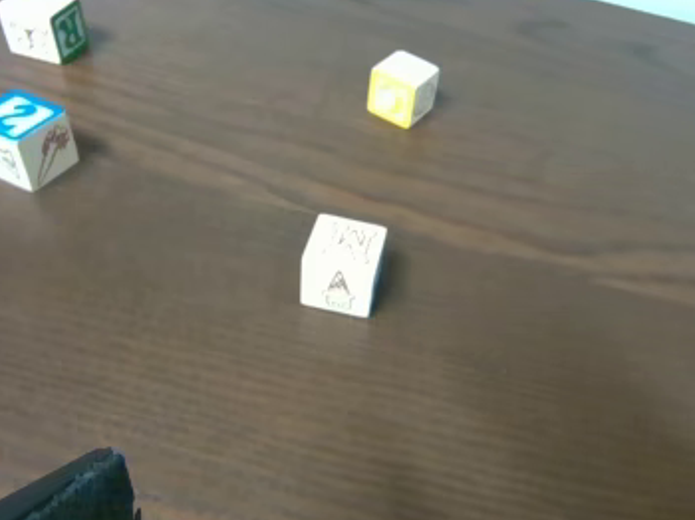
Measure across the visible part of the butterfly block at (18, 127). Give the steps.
True size ≈ 4.4 cm
Endpoints: (2, 94), (46, 183)
Size in the image = √((46 - 2)² + (183 - 94)²) = 99 px
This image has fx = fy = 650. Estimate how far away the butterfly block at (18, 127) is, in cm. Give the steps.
Distance from the camera = focal length × true size / size in the image = 650 × 4.4 / 99 = 28.9 cm
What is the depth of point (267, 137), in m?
0.356
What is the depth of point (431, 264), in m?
0.311
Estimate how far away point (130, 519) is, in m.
0.100
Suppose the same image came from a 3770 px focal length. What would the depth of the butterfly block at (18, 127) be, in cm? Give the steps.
Distance from the camera = focal length × true size / size in the image = 3770 × 4.4 / 99 = 167.6 cm
